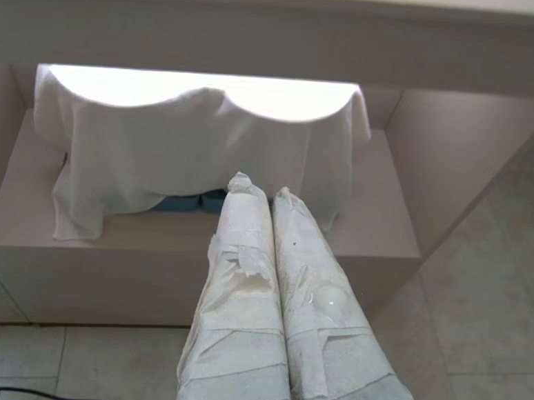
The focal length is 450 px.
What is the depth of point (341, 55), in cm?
47.6
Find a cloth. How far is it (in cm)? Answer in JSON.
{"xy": [160, 131], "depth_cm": 70.3}
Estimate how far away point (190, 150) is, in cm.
73.3
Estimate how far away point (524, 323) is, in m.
1.272
